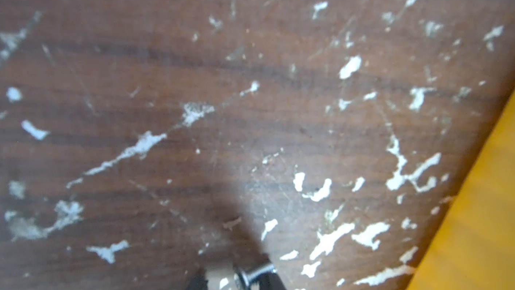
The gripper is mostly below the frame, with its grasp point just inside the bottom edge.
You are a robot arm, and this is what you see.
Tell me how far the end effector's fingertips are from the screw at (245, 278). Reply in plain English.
Straight-line range from the fingertips to the screw at (245, 278): 7 mm.
